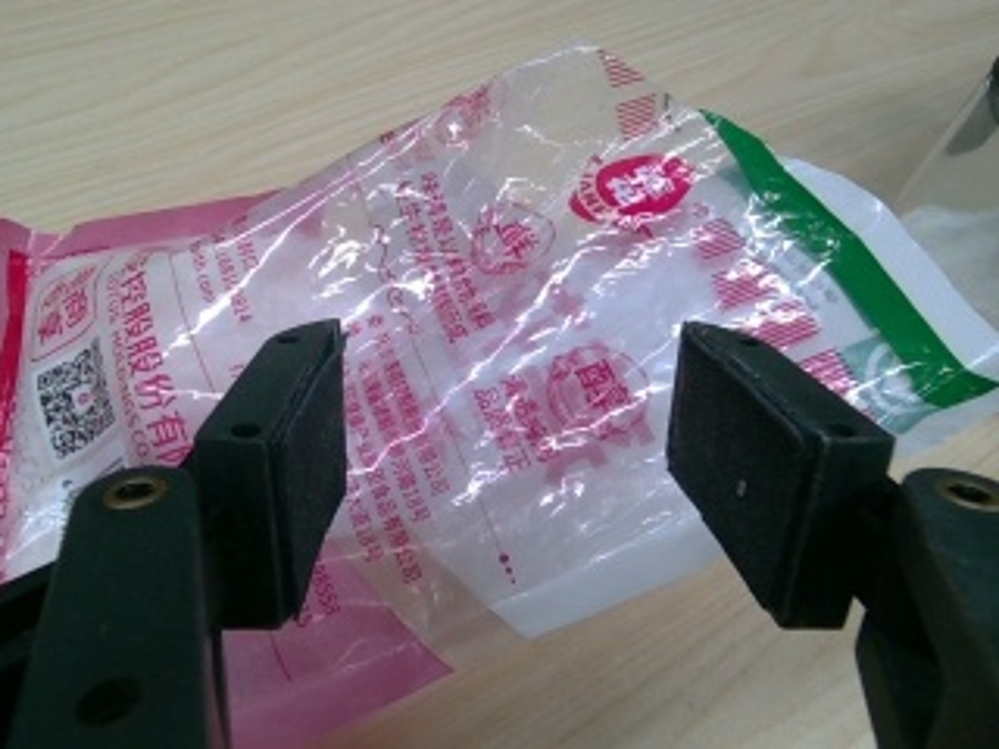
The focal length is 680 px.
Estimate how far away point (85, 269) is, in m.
0.163
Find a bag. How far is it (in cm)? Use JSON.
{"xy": [460, 388], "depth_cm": 13.3}
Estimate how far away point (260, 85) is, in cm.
27.1
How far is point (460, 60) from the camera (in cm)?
29.1
